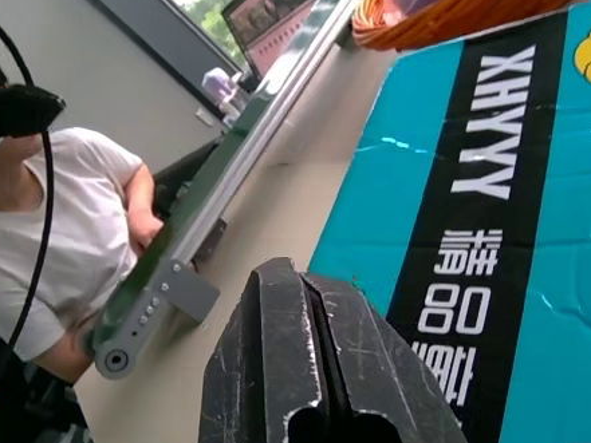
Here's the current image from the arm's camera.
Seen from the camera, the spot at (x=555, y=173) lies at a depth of 18.5 centimetres.
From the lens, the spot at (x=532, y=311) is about 15.8 centimetres away.
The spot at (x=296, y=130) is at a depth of 67.4 centimetres.
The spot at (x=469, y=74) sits 23.8 centimetres from the camera.
